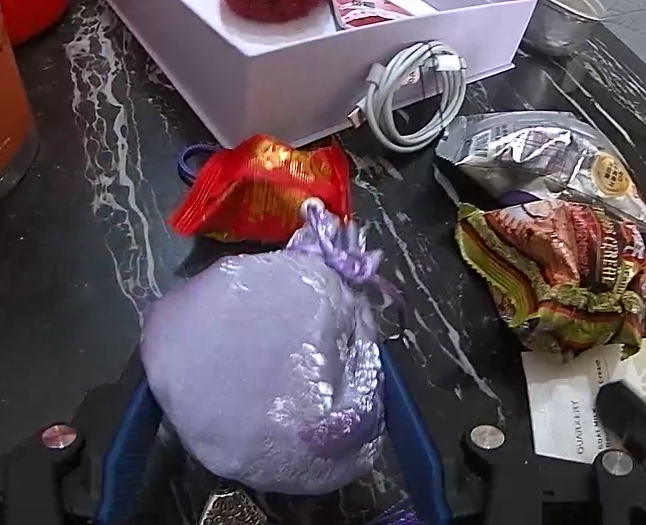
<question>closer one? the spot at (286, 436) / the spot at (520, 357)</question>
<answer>The spot at (286, 436).</answer>
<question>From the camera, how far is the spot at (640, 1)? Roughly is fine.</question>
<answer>52 centimetres.</answer>
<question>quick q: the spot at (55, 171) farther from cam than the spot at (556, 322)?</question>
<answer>Yes.</answer>
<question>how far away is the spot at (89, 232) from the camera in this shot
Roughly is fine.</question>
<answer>17 centimetres.</answer>
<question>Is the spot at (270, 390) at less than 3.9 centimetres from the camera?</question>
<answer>No.</answer>
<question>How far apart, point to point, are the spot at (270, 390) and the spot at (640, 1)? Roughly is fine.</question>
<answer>79 centimetres.</answer>
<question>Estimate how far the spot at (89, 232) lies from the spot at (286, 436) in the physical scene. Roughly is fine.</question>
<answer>13 centimetres.</answer>
